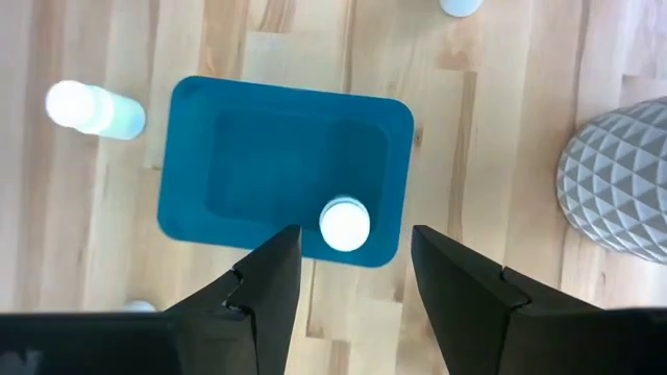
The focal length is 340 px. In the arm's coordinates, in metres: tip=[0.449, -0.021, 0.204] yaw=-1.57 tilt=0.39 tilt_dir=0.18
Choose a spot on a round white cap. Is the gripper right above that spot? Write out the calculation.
Round white cap: pixel (344, 219)
Spot straight below the gripper: (360, 216)
Error right in the image ≈ -0.012 m
Error up in the image ≈ -0.003 m
Image right, in the arm's axes = (cos(yaw), sin(yaw)) = (cos(-1.57), sin(-1.57)) = (0.001, -1.000)
Image up, in the arm's axes = (-sin(yaw), cos(yaw)) = (1.000, 0.001)
Move = error right * image right + error up * image up = -0.012 * (0.001, -1.000) + (-0.003) * (1.000, 0.001) = (-0.003, 0.012) m
New position = tip + move = (0.449, -0.021) + (-0.003, 0.012) = (0.446, -0.009) m
Distance to move = sqrt((-0.003)^2 + 0.012^2) = 0.012 m
Lined up (within 0.02 m)? 0.012 < 0.02, so yes
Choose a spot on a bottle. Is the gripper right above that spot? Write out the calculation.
Bottle: pixel (87, 108)
Spot straight below the gripper: (360, 216)
Error right in the image ≈ -0.209 m
Error up in the image ≈ 0.081 m
Image right, in the arm's axes = (cos(yaw), sin(yaw)) = (cos(-1.57), sin(-1.57)) = (0.001, -1.000)
Image up, in the arm's axes = (-sin(yaw), cos(yaw)) = (1.000, 0.001)
Move = error right * image right + error up * image up = -0.209 * (0.001, -1.000) + 0.081 * (1.000, 0.001) = (0.081, 0.209) m
New position = tip + move = (0.449, -0.021) + (0.081, 0.209) = (0.530, 0.188) m
Distance to move = sqrt(0.081^2 + 0.209^2) = 0.224 m
Lined up (within 0.02 m)? 0.224 >= 0.02, so no
